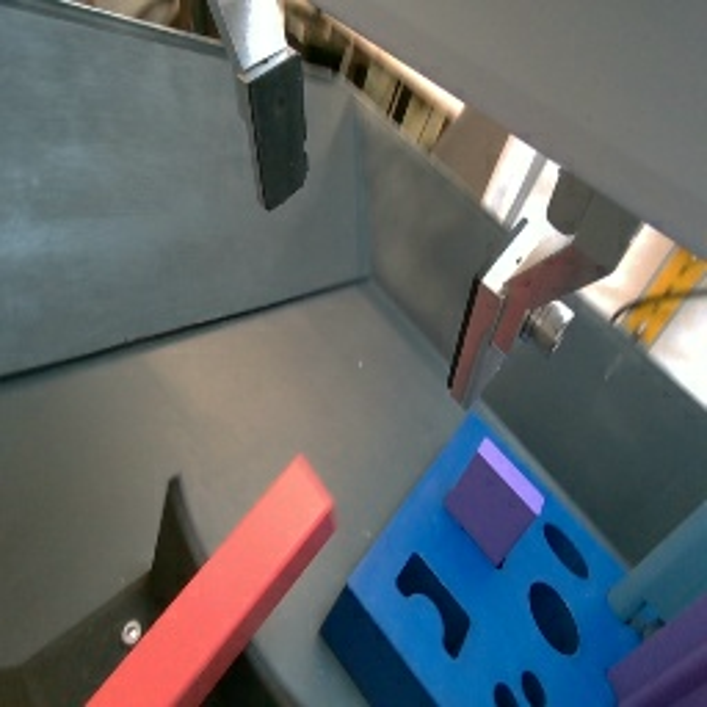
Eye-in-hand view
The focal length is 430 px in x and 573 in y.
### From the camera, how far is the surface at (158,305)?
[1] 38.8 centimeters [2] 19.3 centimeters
[1] 38.8 centimeters

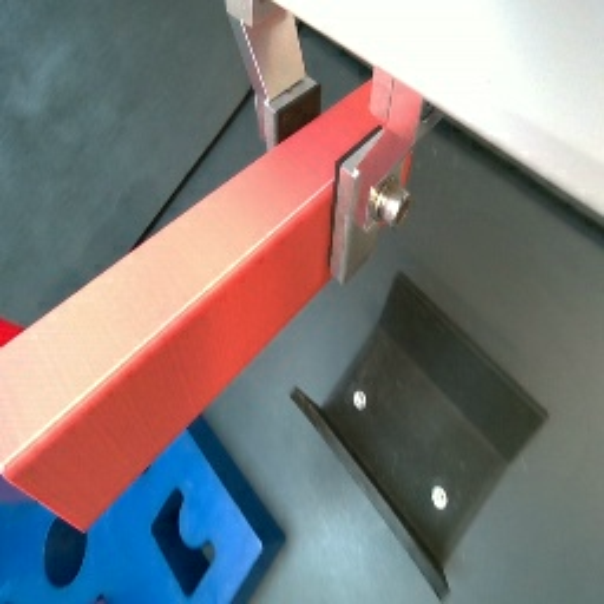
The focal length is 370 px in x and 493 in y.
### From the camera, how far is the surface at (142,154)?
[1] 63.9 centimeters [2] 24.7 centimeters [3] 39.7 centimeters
[3] 39.7 centimeters

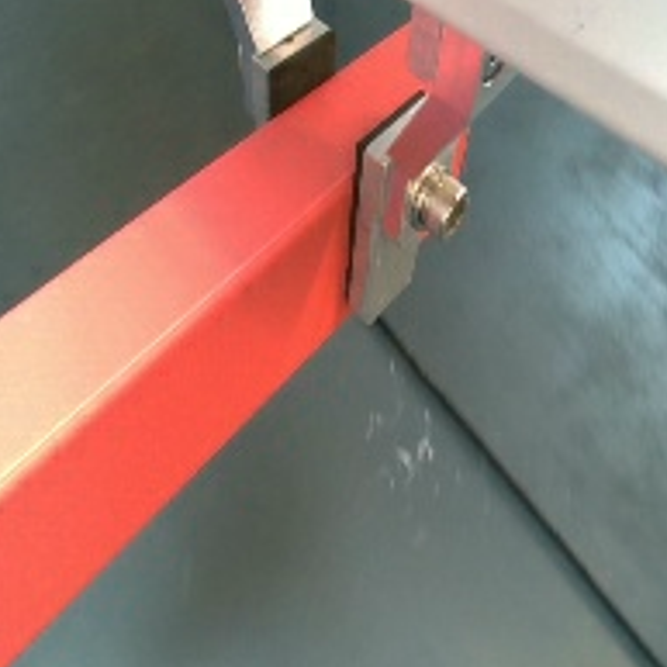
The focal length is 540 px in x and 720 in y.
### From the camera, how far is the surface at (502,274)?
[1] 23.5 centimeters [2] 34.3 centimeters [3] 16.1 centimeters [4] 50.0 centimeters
[2] 34.3 centimeters

